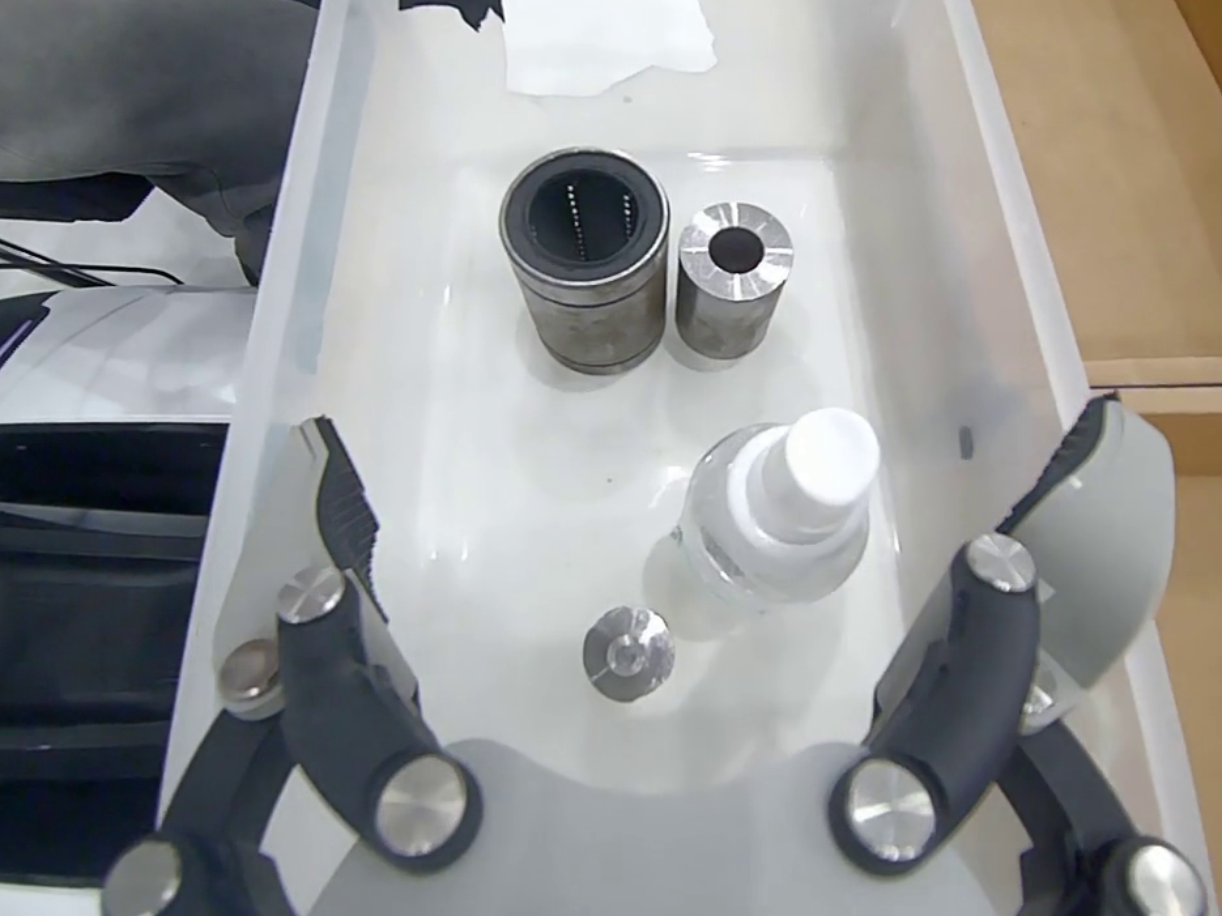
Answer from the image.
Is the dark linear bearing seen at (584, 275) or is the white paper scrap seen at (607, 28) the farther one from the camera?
The white paper scrap is more distant.
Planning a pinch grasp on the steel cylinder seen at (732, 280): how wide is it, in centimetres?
Just about 3.5 cm.
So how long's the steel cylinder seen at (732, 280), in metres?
It comes to about 0.060 m.
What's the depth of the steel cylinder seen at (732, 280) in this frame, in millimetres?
The steel cylinder seen at (732, 280) sits about 204 mm away.
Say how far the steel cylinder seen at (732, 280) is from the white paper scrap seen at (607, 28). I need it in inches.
Around 4.2 in, point to point.
